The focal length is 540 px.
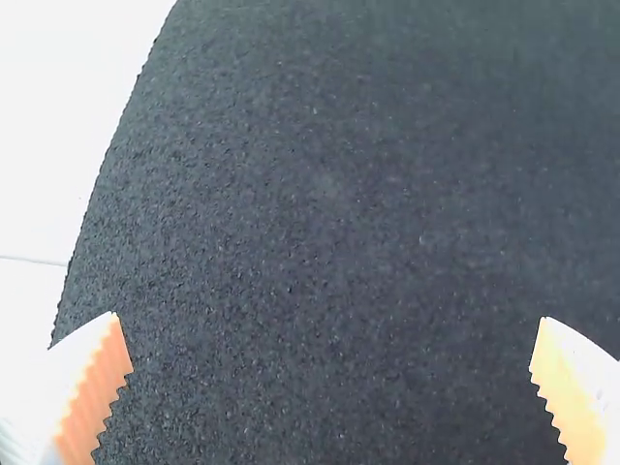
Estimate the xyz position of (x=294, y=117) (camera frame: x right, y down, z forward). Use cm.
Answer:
(-2.2, -6.9, 29.0)

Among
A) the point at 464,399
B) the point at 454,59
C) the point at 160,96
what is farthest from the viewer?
the point at 454,59

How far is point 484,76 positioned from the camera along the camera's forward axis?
32.2 centimetres

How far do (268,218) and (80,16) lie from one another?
0.269 meters

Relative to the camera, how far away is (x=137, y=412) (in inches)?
7.90

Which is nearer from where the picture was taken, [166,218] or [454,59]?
[166,218]

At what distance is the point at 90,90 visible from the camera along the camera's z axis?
30.9 cm

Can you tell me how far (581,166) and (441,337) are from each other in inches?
5.81

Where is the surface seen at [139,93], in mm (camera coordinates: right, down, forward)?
(-119, -91, 297)

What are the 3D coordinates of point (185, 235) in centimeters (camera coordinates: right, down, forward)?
(-7.1, -0.3, 24.6)

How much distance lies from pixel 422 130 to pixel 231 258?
5.08 inches

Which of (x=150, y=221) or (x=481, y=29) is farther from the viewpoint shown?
(x=481, y=29)

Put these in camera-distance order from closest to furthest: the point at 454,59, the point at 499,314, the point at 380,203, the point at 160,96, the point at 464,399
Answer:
1. the point at 464,399
2. the point at 499,314
3. the point at 380,203
4. the point at 160,96
5. the point at 454,59

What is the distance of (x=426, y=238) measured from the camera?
10.00 inches

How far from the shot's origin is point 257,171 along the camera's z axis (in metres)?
0.268

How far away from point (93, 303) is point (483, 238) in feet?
0.626

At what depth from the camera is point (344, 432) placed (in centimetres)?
20.4

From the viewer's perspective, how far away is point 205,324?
0.224 meters

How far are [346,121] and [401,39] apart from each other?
3.62 inches

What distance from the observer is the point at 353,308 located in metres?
0.233

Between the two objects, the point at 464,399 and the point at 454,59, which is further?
the point at 454,59

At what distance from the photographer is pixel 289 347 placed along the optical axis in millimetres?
222

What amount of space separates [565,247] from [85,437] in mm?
241
